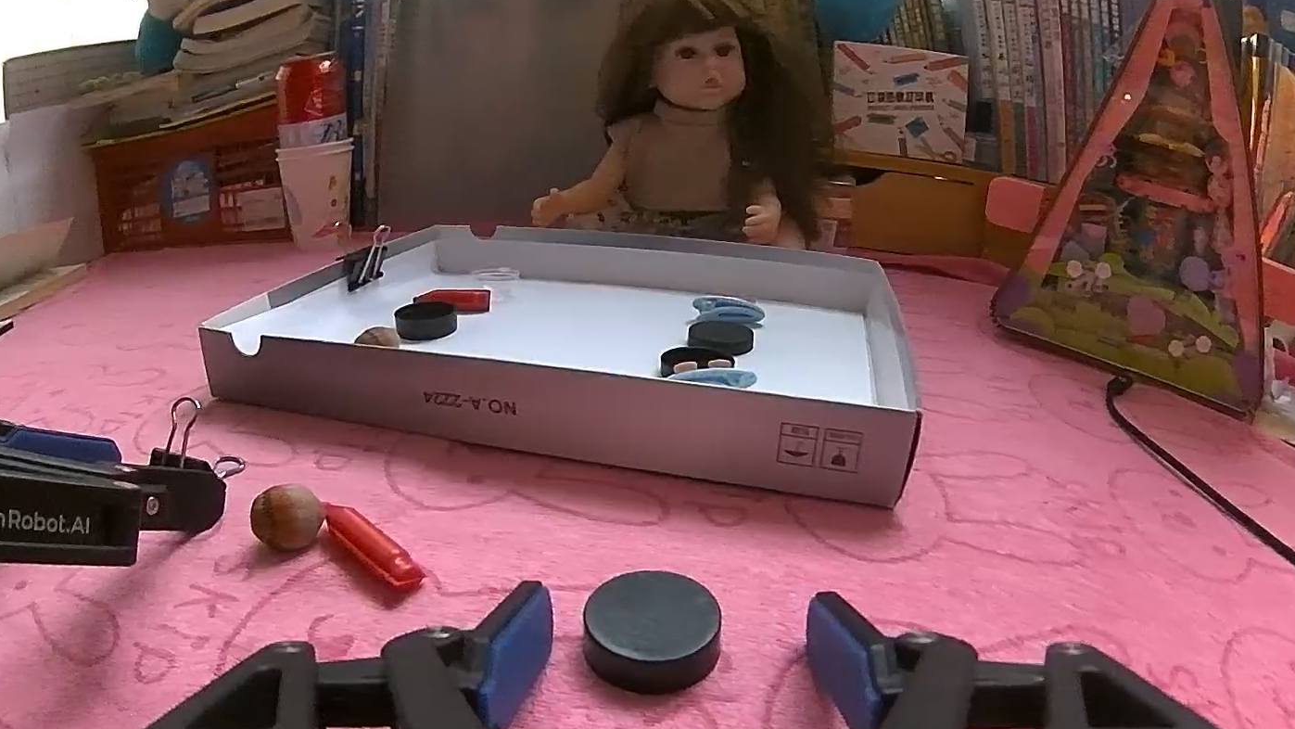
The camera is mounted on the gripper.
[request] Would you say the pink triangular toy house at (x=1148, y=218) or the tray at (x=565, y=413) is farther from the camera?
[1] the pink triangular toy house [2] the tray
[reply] [1] the pink triangular toy house
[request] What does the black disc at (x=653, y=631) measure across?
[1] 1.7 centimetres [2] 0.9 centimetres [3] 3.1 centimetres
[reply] [3] 3.1 centimetres
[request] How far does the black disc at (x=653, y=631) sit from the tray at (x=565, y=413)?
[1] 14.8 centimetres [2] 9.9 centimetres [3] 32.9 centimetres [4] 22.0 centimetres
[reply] [2] 9.9 centimetres
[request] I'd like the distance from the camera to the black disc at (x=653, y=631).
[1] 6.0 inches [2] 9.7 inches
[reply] [1] 6.0 inches
